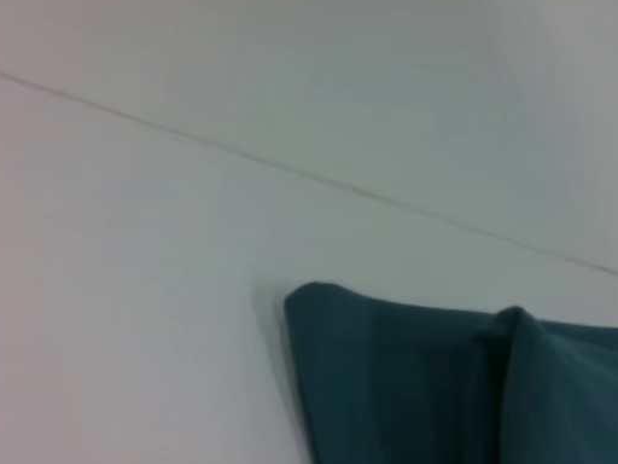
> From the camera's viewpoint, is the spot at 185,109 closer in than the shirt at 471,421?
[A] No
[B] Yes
[A]
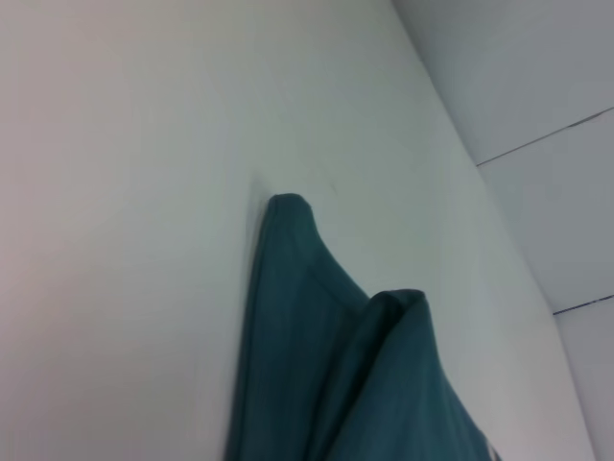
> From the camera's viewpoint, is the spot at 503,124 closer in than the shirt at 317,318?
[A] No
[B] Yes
[A]
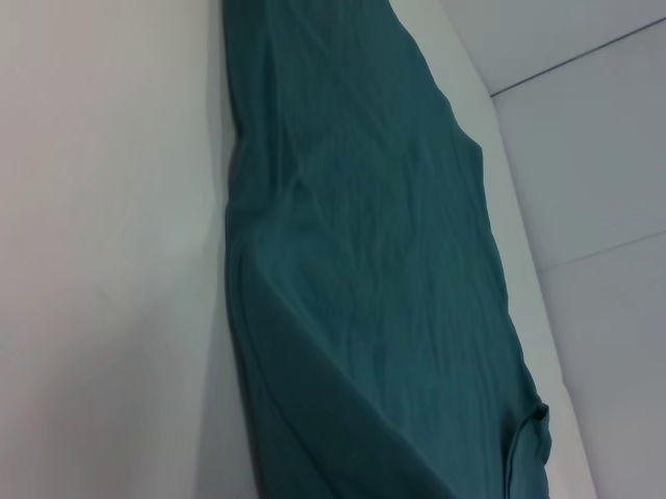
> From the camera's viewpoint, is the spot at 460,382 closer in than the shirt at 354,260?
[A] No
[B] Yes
[A]
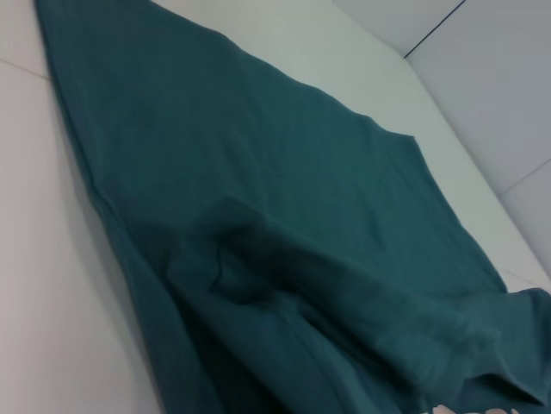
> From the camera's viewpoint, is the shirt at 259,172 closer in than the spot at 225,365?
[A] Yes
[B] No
[B]
